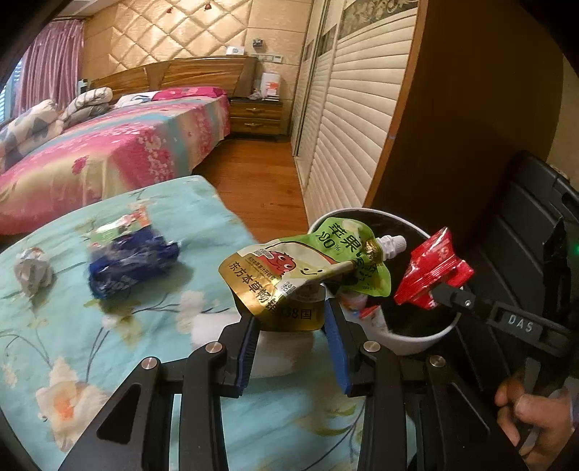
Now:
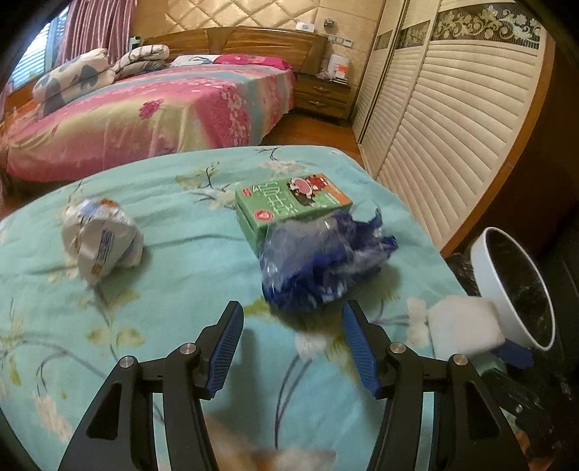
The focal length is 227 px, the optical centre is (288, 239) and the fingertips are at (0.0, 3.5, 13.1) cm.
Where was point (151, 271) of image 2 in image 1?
[55, 287]
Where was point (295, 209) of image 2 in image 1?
[112, 238]
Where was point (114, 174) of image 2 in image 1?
[47, 228]
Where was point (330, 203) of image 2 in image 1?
[135, 228]
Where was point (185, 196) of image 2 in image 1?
[78, 239]
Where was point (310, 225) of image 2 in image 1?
[104, 246]
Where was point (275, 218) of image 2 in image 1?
[101, 246]
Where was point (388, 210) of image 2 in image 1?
[209, 220]
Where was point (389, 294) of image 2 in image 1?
[177, 288]
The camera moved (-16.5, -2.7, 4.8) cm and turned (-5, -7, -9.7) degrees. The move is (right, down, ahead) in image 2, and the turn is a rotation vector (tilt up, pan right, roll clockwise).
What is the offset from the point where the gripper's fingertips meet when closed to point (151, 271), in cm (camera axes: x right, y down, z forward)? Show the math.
Match in image 1: (55, 287)
Lens distortion: too large to triangulate
Depth ≈ 14.1 cm
Right of the camera ≈ -9.9 cm
Down from the camera ≈ 2.3 cm
From the fingertips = (right, down, depth) − fingertips = (-9.9, 2.3, 14.1) − (0.0, 3.5, 13.1) = (-9.9, -1.2, 1.0) cm
Is that point where the fingertips would close? no
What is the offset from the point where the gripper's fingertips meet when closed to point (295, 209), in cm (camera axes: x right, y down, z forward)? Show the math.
Match in image 1: (112, 238)
Lens distortion: too large to triangulate
Depth ≈ 16.2 cm
Right of the camera = (x − centre x) × depth / focal length = (295 − 288) × 16.2 / 227 = 0.5 cm
Down from the camera = (y − centre y) × depth / focal length = (209 − 239) × 16.2 / 227 = -2.1 cm
From the fingertips = (right, down, depth) − fingertips = (0.5, -2.1, 16.2) − (0.0, 3.5, 13.1) = (0.5, -5.6, 3.1) cm
Is that point where the fingertips would close? no
